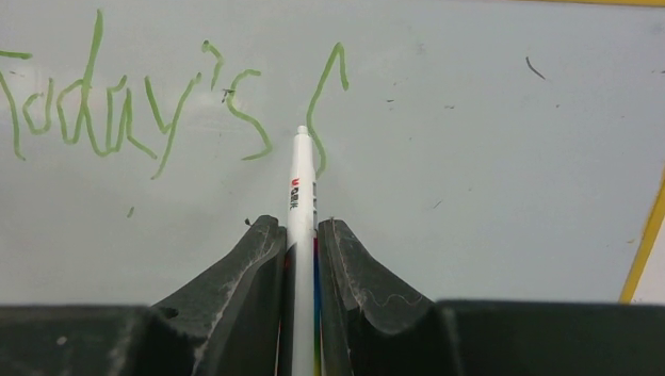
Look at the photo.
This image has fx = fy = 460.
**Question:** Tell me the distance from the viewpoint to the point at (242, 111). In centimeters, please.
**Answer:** about 20.6 centimeters

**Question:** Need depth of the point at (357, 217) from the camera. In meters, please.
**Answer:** about 0.231 meters

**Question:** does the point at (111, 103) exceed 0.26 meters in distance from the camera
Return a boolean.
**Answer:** false

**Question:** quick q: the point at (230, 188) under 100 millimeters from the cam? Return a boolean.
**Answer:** false

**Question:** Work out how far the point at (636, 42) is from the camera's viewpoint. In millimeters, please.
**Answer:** about 203 millimeters

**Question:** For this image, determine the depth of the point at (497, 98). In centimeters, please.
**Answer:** about 21.0 centimeters

